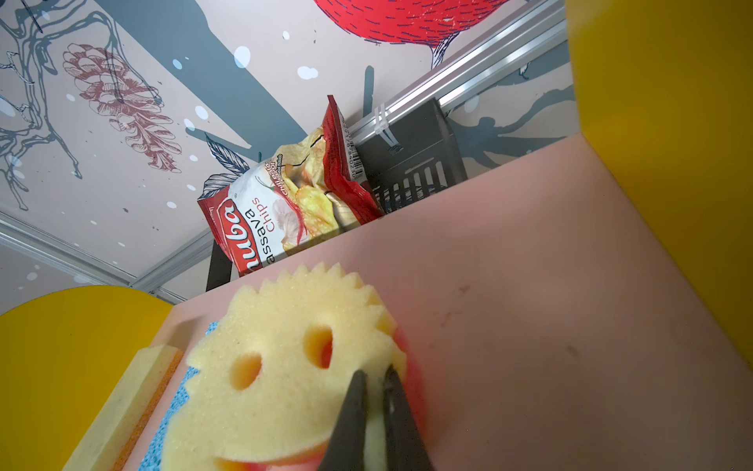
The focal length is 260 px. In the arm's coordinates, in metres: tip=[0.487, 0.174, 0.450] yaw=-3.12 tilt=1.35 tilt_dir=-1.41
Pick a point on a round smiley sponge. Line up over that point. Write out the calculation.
Round smiley sponge: at (268, 388)
Going straight down, the gripper lands at: (375, 383)
Gap right in the image ≈ -0.033 m
Gap up in the image ≈ -0.002 m
Image right, in the arm's axes = (cos(yaw), sin(yaw)) = (cos(-3.12), sin(-3.12)) = (-1.000, -0.022)
Image up, in the arm's axes = (-sin(yaw), cos(yaw)) = (0.022, -1.000)
Move = gap right × image right + gap up × image up = -0.033 × (-1.000, -0.022) + (-0.002) × (0.022, -1.000) = (0.033, 0.003) m
New position = tip + move = (0.487, 0.174) + (0.033, 0.003) = (0.520, 0.177) m
Distance to move = √(0.033² + 0.003²) = 0.033 m
Lined up already (within 0.02 m)? 0.033 ≥ 0.02, so no
